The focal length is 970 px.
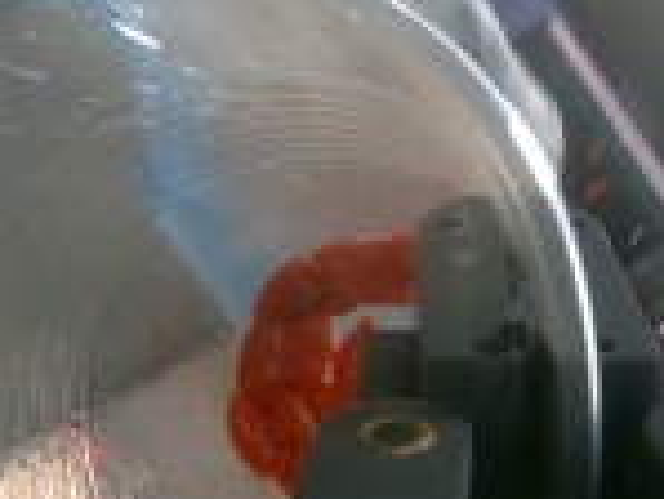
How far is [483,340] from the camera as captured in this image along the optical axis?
81 millimetres

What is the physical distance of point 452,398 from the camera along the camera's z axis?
0.08 meters

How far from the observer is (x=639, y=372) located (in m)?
0.08

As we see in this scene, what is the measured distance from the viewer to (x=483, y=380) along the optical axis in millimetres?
79

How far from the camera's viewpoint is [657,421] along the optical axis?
0.07 m

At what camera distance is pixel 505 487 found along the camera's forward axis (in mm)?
79

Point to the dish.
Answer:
(69, 323)

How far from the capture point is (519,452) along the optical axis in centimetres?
7.9
